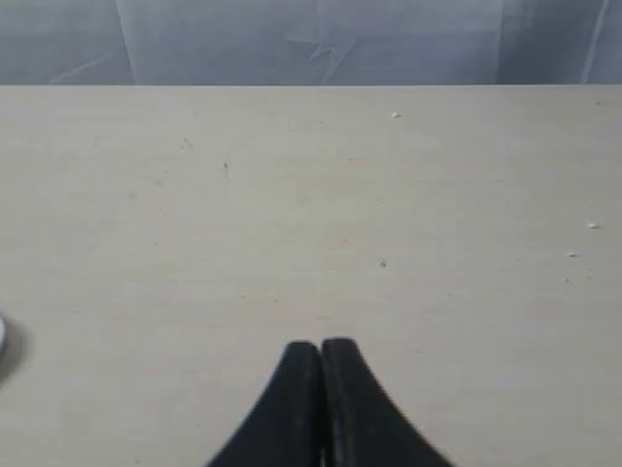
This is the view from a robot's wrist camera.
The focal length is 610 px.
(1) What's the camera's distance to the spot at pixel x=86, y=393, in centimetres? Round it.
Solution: 35 centimetres
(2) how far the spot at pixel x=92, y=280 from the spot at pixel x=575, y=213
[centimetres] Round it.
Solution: 37 centimetres
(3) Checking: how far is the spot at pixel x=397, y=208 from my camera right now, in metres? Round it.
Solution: 0.50 metres
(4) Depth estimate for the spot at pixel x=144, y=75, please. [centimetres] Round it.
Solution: 80 centimetres
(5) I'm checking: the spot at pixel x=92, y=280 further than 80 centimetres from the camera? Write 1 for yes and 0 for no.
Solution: 0
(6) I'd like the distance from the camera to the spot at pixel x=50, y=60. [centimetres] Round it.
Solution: 80 centimetres
